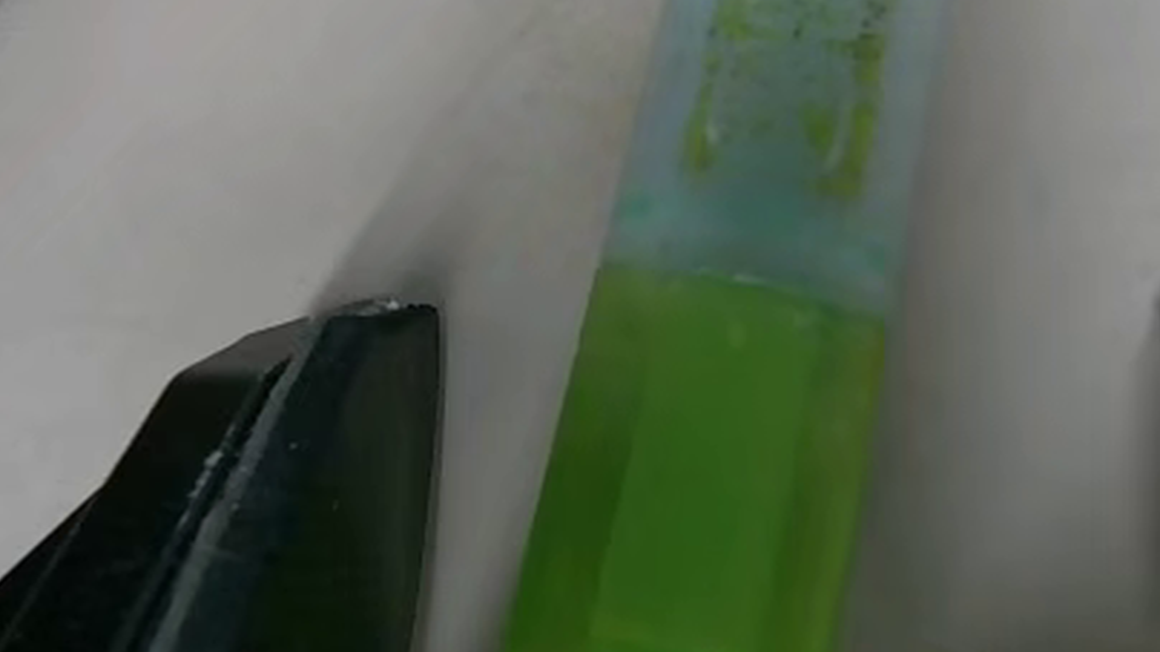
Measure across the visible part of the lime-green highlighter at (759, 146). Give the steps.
True size ≈ 2.4 cm
Edge pixels: (639, 118), (912, 183)
Apparent size = √((912 - 639)² + (183 - 118)²) = 281 px
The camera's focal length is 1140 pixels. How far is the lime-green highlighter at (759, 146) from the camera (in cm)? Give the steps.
Distance from the camera = focal length · true size / apparent size = 1140 · 2.4 / 281 = 9.7 cm
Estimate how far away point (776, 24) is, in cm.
9.7
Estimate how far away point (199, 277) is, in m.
0.098
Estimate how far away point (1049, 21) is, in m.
0.105
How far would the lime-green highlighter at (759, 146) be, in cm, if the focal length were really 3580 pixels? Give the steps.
Distance from the camera = focal length · true size / apparent size = 3580 · 2.4 / 281 = 30.6 cm
